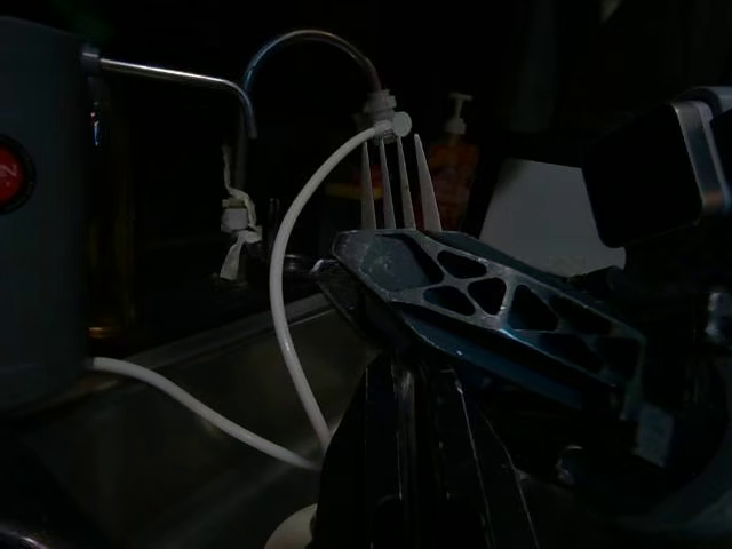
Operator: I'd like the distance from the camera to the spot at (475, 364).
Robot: 10.1cm from the camera.
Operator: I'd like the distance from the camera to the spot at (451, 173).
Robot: 70.9cm from the camera.
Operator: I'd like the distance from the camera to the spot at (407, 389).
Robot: 9.1cm from the camera.
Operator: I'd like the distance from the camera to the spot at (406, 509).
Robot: 6.8cm from the camera.
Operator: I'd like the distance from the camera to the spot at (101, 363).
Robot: 37.0cm from the camera.
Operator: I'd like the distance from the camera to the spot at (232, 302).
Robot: 51.5cm from the camera.
